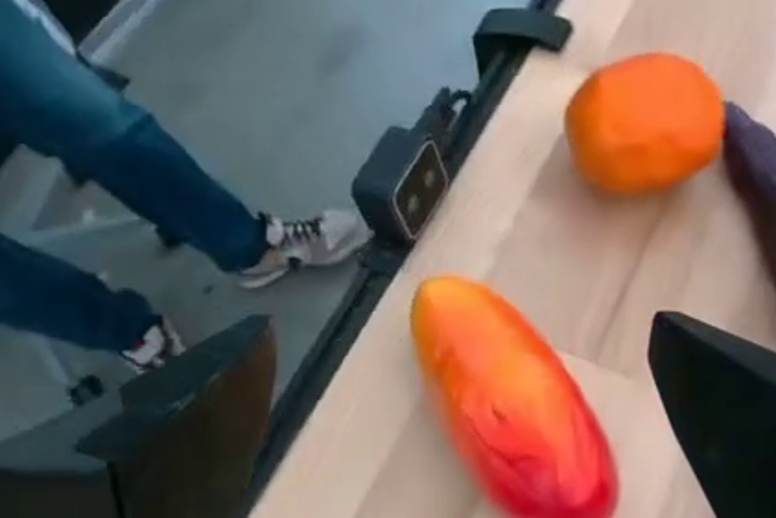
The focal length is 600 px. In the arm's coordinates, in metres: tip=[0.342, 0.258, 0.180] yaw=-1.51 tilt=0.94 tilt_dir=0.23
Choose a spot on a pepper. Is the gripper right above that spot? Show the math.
Pepper: at (513, 406)
Going straight down, the gripper lands at: (512, 471)
Error right in the image ~ 0.002 m
Error up in the image ~ 0.022 m
Image right, in the arm's axes = (cos(yaw), sin(yaw)) = (cos(-1.51), sin(-1.51)) = (0.061, -0.998)
Image up, in the arm's axes = (-sin(yaw), cos(yaw)) = (0.998, 0.061)
Move = error right * image right + error up * image up = 0.002 * (0.061, -0.998) + 0.022 * (0.998, 0.061) = (0.022, -0.001) m
Target = tip + move = (0.342, 0.258) + (0.022, -0.001) = (0.364, 0.257) m
Length of the move = sqrt(0.022**2 + (-0.001)**2) = 0.022 m
Lined up (within 0.02 m)? 0.022 >= 0.02, so no
